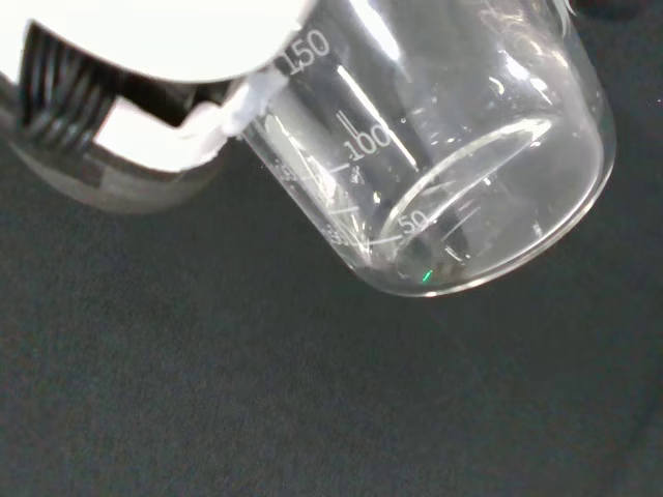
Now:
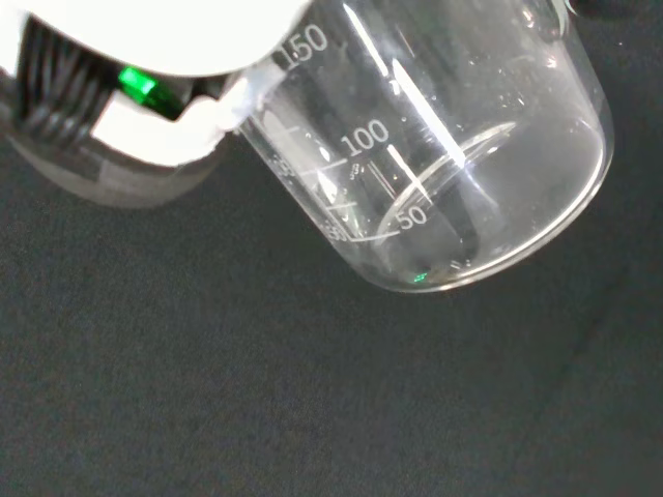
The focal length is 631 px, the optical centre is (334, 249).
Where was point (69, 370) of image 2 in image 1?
[70, 435]
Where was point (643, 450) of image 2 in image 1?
out of view
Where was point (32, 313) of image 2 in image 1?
[37, 373]
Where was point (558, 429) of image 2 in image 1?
out of view
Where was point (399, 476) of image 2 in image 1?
out of view
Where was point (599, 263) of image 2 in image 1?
out of view
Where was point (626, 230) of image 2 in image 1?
out of view
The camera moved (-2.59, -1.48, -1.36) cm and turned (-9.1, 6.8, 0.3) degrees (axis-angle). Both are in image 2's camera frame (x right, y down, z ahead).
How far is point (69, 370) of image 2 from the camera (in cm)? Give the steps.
Match in image 1: (70, 435)
Lens distortion: small
With the camera's turn undone = (70, 435) rotated by (9.1, -6.8, -0.3) degrees = (-11, 339)
Disparity in x = -11 − 69 = -80 px
Pixels from centre = -11 − 334 = -345 px
Depth = (focal length × move right − pixels from centre × move ahead) ÷ disparity = (631 × (-2.59) − (-345) × (-1.36)) ÷ (-80) = (-1634.29 − 469.2) ÷ (-80) = -2103.49 ÷ (-80) = 26.3 cm
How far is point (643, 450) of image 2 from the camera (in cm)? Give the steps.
Match in image 1: out of view, so can't triangulate
Depth by eye ≈ 35.9 cm
